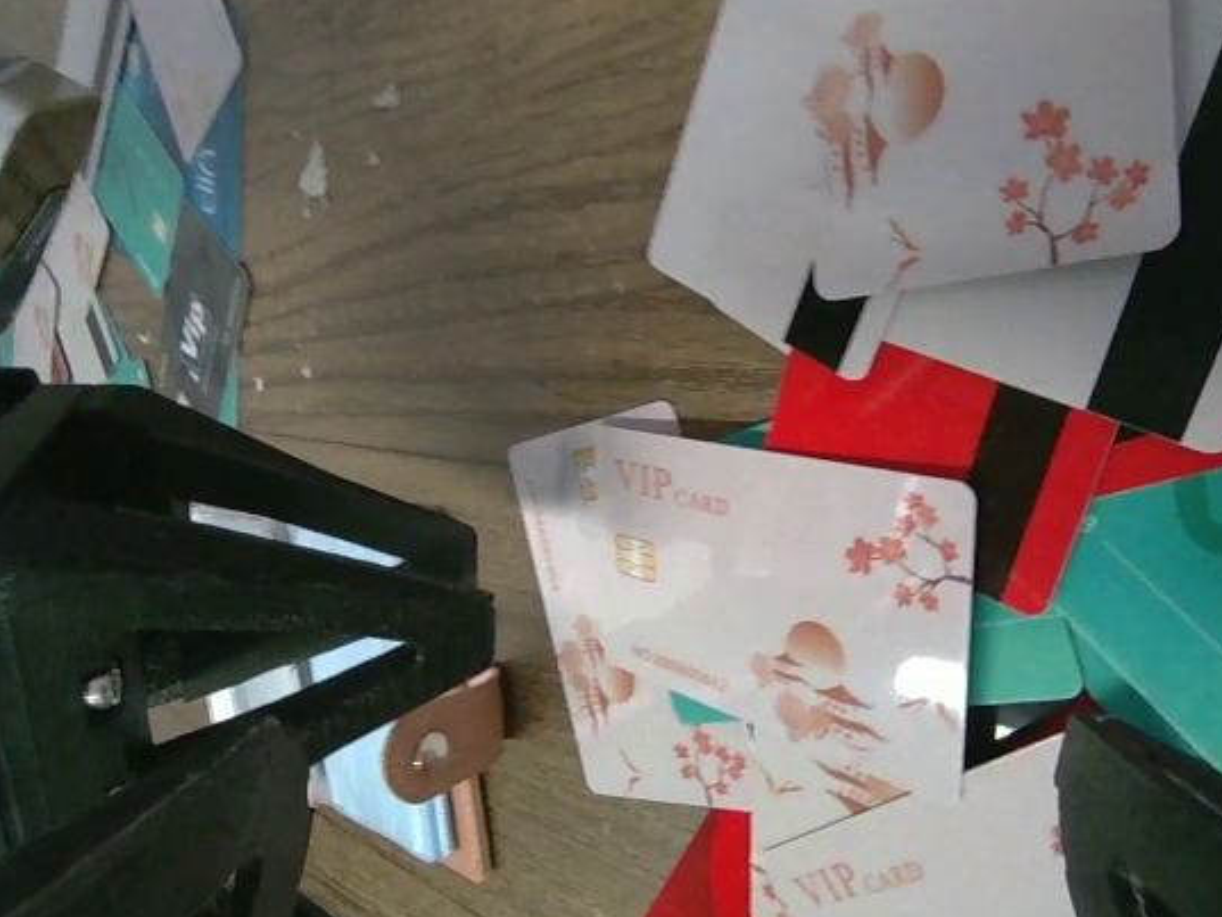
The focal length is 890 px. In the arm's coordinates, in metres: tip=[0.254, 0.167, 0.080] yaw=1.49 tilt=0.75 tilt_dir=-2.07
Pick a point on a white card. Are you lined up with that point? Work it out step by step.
White card: at (790, 588)
Spot straight below the gripper: (932, 622)
Error right in the image ≈ -0.028 m
Error up in the image ≈ 0.000 m
Image right, in the arm's axes = (cos(yaw), sin(yaw)) = (cos(1.49), sin(1.49)) = (0.081, 0.997)
Image up, in the arm's axes = (-sin(yaw), cos(yaw)) = (-0.997, 0.081)
Move = error right × image right + error up × image up = -0.028 × (0.081, 0.997) + 0.000 × (-0.997, 0.081) = (-0.002, -0.028) m
New position = tip + move = (0.254, 0.167) + (-0.002, -0.028) = (0.252, 0.139) m
Length of the move = √((-0.002)² + (-0.028)²) = 0.028 m
Lined up (within 0.02 m)? 0.028 ≥ 0.02, so no
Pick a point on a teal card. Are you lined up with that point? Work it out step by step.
Teal card: at (137, 183)
Spot straight below the gripper: (932, 622)
Error right in the image ≈ -0.321 m
Error up in the image ≈ 0.096 m
Image right, in the arm's axes = (cos(yaw), sin(yaw)) = (cos(1.49), sin(1.49)) = (0.081, 0.997)
Image up, in the arm's axes = (-sin(yaw), cos(yaw)) = (-0.997, 0.081)
Move = error right × image right + error up × image up = -0.321 × (0.081, 0.997) + 0.096 × (-0.997, 0.081) = (-0.122, -0.312) m
New position = tip + move = (0.254, 0.167) + (-0.122, -0.312) = (0.132, -0.145) m
Length of the move = √((-0.122)² + (-0.312)²) = 0.335 m
Lined up (within 0.02 m)? 0.335 ≥ 0.02, so no
